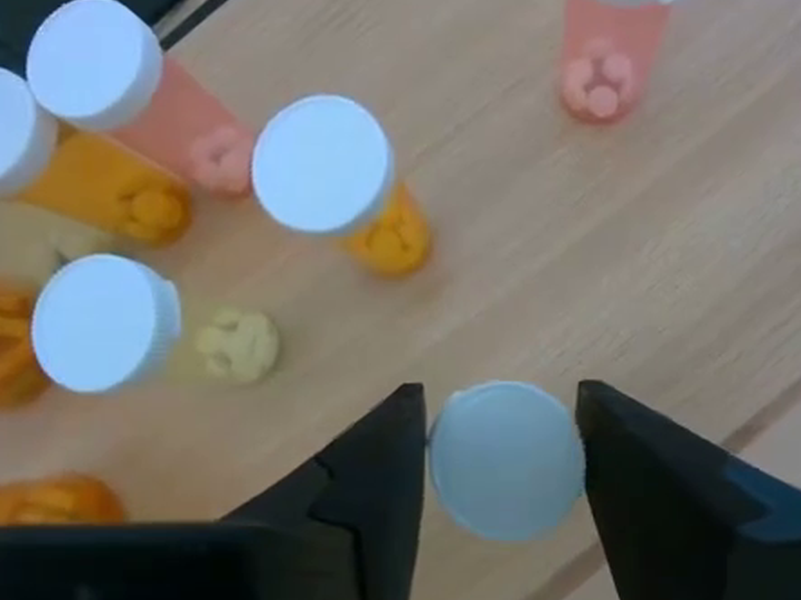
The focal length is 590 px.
Turn the picture a full 360 degrees. Is the small white-capped bottle at pixel (122, 335) now to the left or right of the white cap at pixel (322, 154)?
left

If this image were shown on a transparent display and viewed from its back, is the white cap at pixel (322, 154) to the left or right of the small white-capped bottle at pixel (122, 335)?
left

If this picture were rotated 90 degrees counterclockwise, which of the white cap at pixel (322, 154) or the small white-capped bottle at pixel (122, 335) would be further left?
the white cap

